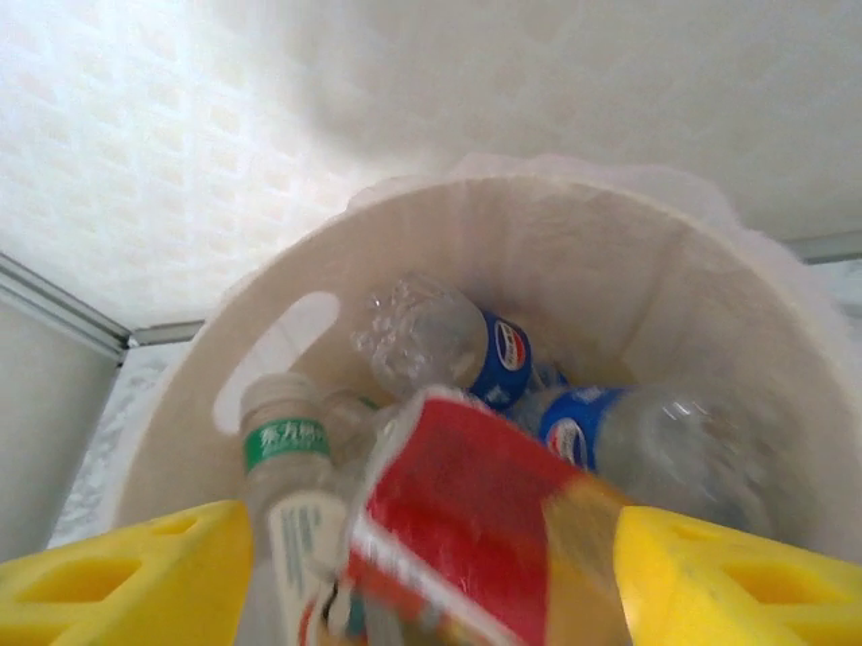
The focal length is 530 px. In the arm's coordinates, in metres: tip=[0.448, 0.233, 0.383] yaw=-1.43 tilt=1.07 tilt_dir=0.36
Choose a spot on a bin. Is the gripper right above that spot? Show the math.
Bin: at (582, 248)
Spot straight below the gripper: (497, 572)
Error right in the image ≈ 0.032 m
Error up in the image ≈ 0.142 m
Image right, in the arm's axes = (cos(yaw), sin(yaw)) = (cos(-1.43), sin(-1.43)) = (0.140, -0.990)
Image up, in the arm's axes = (-sin(yaw), cos(yaw)) = (0.990, 0.140)
Move = error right * image right + error up * image up = 0.032 * (0.140, -0.990) + 0.142 * (0.990, 0.140) = (0.145, -0.012) m
New position = tip + move = (0.448, 0.233) + (0.145, -0.012) = (0.593, 0.221) m
Distance to move = sqrt(0.145^2 + (-0.012)^2) = 0.145 m
Lined up (within 0.02 m)? 0.145 >= 0.02, so no
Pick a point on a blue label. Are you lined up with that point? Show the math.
Blue label: at (501, 382)
Spot straight below the gripper: (497, 572)
Error right in the image ≈ -0.021 m
Error up in the image ≈ 0.109 m
Image right, in the arm's axes = (cos(yaw), sin(yaw)) = (cos(-1.43), sin(-1.43)) = (0.140, -0.990)
Image up, in the arm's axes = (-sin(yaw), cos(yaw)) = (0.990, 0.140)
Move = error right * image right + error up * image up = -0.021 * (0.140, -0.990) + 0.109 * (0.990, 0.140) = (0.105, 0.036) m
New position = tip + move = (0.448, 0.233) + (0.105, 0.036) = (0.553, 0.269) m
Distance to move = sqrt(0.105^2 + 0.036^2) = 0.111 m
Lined up (within 0.02 m)? 0.111 >= 0.02, so no
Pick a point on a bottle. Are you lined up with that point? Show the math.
Bottle: at (426, 337)
Spot straight below the gripper: (497, 572)
Error right in the image ≈ -0.046 m
Error up in the image ≈ 0.117 m
Image right, in the arm's axes = (cos(yaw), sin(yaw)) = (cos(-1.43), sin(-1.43)) = (0.140, -0.990)
Image up, in the arm's axes = (-sin(yaw), cos(yaw)) = (0.990, 0.140)
Move = error right * image right + error up * image up = -0.046 * (0.140, -0.990) + 0.117 * (0.990, 0.140) = (0.109, 0.062) m
New position = tip + move = (0.448, 0.233) + (0.109, 0.062) = (0.557, 0.295) m
Distance to move = sqrt(0.109^2 + 0.062^2) = 0.125 m
Lined up (within 0.02 m)? 0.125 >= 0.02, so no
